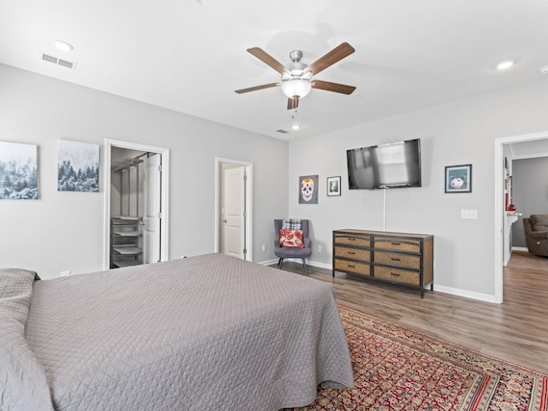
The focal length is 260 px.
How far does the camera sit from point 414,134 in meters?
3.95

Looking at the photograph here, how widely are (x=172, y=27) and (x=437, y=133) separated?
11.7 ft

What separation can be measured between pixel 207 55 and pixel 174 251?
272cm

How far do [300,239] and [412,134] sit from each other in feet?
8.49

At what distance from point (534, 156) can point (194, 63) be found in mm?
7937

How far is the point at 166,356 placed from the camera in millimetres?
1010

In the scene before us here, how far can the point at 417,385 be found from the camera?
5.87 feet

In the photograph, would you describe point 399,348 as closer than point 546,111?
Yes

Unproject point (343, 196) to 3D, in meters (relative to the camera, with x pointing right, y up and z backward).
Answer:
(1.29, 0.16, -4.85)

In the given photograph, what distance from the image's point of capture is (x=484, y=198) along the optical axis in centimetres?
334

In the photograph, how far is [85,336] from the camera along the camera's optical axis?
109cm

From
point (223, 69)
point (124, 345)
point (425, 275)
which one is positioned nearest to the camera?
point (124, 345)

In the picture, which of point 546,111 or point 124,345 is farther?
point 546,111

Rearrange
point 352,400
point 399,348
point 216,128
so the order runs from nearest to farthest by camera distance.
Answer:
point 352,400 < point 399,348 < point 216,128

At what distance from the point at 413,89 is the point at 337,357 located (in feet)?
10.3

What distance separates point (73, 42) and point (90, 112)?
1052mm

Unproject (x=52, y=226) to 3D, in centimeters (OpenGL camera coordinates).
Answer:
(-249, -24, -299)

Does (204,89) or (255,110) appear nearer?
(204,89)

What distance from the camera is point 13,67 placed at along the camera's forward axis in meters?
2.76

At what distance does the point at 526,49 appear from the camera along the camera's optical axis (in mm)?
2362

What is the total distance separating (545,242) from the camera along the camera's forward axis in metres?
5.77

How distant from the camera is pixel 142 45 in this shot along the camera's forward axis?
2370 millimetres

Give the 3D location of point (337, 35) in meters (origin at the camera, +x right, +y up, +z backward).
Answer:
(0.53, 1.42, -2.18)
